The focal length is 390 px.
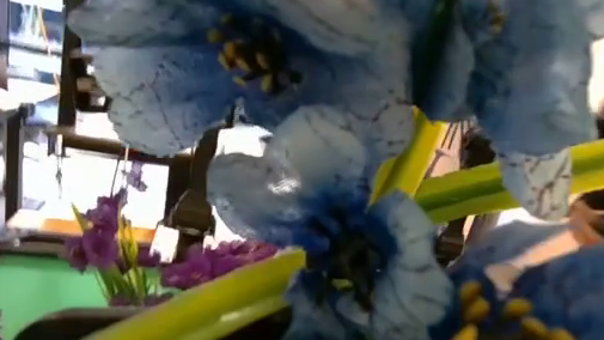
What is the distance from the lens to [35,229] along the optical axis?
79.5 cm

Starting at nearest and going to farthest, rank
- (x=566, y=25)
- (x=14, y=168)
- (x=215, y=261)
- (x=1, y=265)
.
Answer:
1. (x=566, y=25)
2. (x=215, y=261)
3. (x=1, y=265)
4. (x=14, y=168)

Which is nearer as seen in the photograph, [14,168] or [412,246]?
[412,246]

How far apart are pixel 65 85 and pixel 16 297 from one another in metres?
0.630

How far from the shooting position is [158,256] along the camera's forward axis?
15.28 inches

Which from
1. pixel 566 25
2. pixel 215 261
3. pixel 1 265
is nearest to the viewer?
pixel 566 25

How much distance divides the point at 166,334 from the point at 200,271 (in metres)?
0.311

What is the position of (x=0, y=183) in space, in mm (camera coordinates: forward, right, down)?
(2363, -1882, 86)

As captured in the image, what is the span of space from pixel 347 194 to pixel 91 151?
3.787 ft

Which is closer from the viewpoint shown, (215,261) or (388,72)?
(388,72)

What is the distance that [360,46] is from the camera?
0.067 metres

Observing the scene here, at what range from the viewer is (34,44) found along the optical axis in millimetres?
2742

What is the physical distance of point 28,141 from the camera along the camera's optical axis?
2041mm

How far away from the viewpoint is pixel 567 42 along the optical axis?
63mm

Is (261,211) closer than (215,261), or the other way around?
(261,211)

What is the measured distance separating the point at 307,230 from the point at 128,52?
49mm

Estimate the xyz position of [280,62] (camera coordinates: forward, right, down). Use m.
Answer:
(0.075, -0.004, -0.021)

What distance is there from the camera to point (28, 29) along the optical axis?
2.700 meters

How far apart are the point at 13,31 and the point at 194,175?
279.7 centimetres

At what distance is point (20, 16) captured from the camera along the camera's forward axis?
8.716 ft

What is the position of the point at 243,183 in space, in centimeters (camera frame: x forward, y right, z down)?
(7.6, -1.2, 0.3)

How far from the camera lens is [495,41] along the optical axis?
6.9cm
